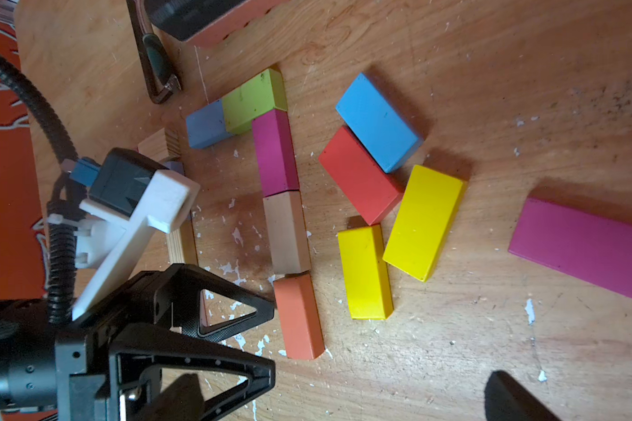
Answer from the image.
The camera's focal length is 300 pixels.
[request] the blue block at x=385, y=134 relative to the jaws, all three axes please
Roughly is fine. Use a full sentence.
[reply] The gripper-frame move from the fingertips to the blue block at x=385, y=134 is 2 centimeters right, 5 centimeters up and 13 centimeters forward.
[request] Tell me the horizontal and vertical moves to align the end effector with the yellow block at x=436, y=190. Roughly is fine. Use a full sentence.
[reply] Pointing the fingers straight at the yellow block at x=436, y=190 calls for a shift of 5 centimeters right and 2 centimeters up.
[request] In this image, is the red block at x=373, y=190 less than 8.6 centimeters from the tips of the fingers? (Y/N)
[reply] N
